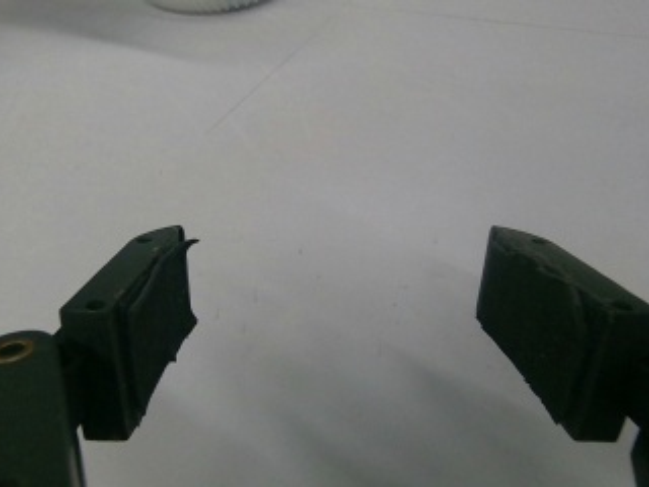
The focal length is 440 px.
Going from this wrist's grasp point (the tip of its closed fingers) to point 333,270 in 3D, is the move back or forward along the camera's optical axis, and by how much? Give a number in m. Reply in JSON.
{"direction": "forward", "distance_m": 0.033}

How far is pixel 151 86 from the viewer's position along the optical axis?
0.761 ft

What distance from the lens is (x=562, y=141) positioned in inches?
6.76

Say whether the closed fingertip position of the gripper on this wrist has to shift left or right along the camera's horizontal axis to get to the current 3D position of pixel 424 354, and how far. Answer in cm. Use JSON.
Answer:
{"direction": "right", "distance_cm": 2.6}

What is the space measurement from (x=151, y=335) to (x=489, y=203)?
123 millimetres

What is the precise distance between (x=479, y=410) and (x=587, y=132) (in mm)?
120

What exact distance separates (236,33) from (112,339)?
0.787 feet

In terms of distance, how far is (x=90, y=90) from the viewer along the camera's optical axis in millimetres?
236

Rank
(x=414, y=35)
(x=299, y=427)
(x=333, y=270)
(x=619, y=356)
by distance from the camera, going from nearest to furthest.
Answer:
(x=619, y=356)
(x=299, y=427)
(x=333, y=270)
(x=414, y=35)

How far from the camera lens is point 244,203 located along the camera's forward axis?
0.553 ft

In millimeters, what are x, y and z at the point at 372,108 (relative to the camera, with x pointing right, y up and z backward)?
(21, 60, -198)

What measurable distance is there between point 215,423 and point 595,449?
93 mm

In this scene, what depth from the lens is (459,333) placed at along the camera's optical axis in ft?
0.419

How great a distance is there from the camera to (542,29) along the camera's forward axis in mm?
222

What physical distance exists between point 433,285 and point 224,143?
0.111m

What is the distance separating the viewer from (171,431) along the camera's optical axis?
0.118 metres

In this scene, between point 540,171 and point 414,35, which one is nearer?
point 540,171

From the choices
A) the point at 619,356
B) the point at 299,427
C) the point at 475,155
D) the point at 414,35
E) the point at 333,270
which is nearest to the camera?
the point at 619,356

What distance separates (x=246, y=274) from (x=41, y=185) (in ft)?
0.375

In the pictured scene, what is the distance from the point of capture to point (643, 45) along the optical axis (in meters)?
0.203

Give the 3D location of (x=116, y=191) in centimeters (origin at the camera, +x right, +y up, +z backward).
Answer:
(-8.8, 2.2, -18.1)

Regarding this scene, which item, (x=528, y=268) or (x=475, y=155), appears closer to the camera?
(x=528, y=268)

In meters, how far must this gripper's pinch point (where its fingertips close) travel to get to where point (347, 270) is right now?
0.033

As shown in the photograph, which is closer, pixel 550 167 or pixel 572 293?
pixel 572 293

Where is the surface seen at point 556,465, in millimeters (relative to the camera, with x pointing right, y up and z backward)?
(54, -52, -105)

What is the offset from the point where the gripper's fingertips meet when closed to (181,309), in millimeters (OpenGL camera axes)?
(-33, -7, 21)

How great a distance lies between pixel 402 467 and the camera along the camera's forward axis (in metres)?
0.108
